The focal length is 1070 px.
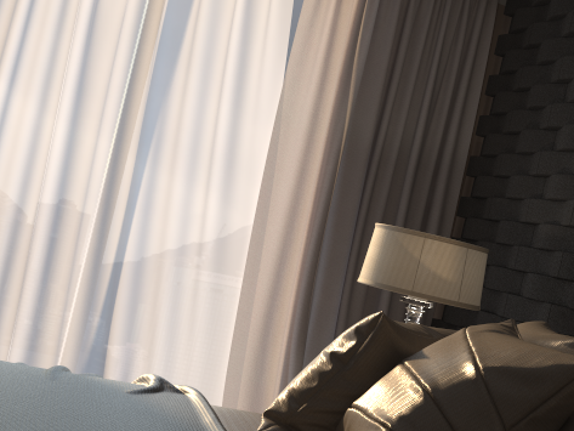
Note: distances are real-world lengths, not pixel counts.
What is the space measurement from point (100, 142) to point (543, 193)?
1888 mm

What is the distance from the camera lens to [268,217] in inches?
192

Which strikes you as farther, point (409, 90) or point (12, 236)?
point (409, 90)

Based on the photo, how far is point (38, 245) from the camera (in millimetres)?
4604

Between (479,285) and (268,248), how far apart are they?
132 centimetres

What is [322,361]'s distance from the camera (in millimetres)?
2683

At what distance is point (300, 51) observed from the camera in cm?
487

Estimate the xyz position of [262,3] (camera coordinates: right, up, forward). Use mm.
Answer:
(-103, 947, 4793)

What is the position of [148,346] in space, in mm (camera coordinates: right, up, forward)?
(-602, -575, 4732)

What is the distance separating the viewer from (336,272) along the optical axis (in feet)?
16.2

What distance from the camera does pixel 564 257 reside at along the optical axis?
388 cm

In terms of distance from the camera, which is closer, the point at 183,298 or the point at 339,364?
the point at 339,364

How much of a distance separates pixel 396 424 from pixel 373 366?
367mm

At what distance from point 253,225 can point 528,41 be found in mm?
1485

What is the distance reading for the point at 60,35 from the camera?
449 cm

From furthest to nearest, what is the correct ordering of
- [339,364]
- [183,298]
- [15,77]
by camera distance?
1. [183,298]
2. [15,77]
3. [339,364]

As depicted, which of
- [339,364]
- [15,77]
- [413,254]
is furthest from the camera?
[15,77]

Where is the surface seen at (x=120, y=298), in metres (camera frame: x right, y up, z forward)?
(-0.72, -0.36, 4.73)

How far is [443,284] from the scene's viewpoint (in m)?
3.71

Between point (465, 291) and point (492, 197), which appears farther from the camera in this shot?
point (492, 197)

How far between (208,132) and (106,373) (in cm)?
114

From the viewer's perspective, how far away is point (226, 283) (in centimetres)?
485

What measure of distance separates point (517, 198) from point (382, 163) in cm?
81
